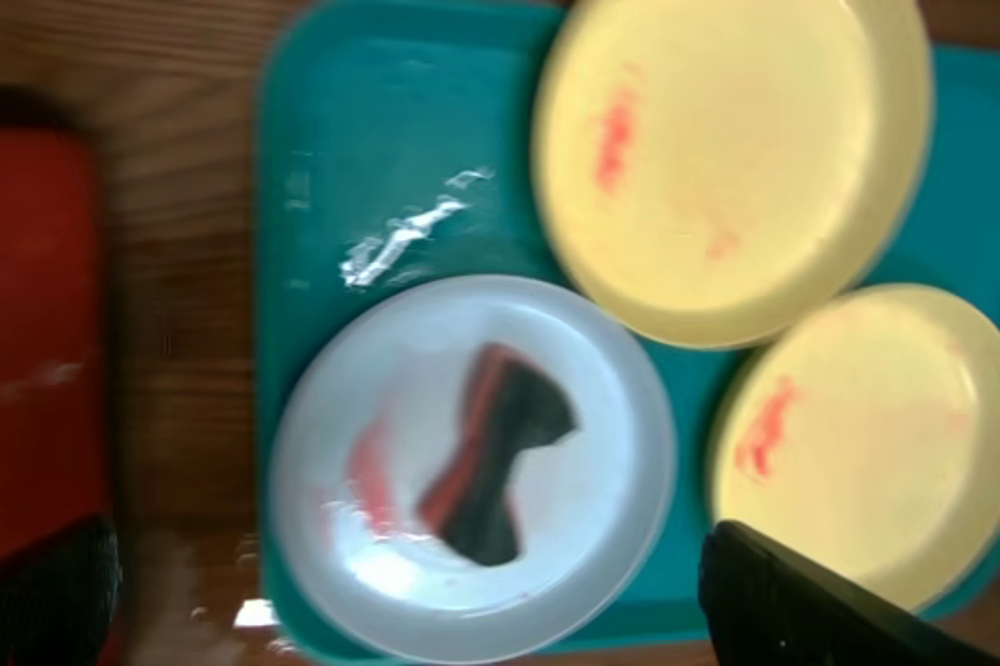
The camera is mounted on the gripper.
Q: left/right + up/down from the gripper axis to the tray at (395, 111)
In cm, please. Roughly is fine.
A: left by 1 cm, then up by 4 cm
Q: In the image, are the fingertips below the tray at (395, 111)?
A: yes
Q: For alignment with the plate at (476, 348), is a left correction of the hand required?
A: no
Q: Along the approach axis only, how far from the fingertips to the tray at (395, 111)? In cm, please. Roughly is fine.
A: 20 cm
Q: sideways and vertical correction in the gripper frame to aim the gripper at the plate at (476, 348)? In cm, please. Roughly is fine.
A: right by 3 cm, then down by 6 cm
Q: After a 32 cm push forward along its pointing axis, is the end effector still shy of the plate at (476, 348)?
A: no
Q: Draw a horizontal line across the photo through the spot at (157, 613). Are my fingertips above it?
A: yes
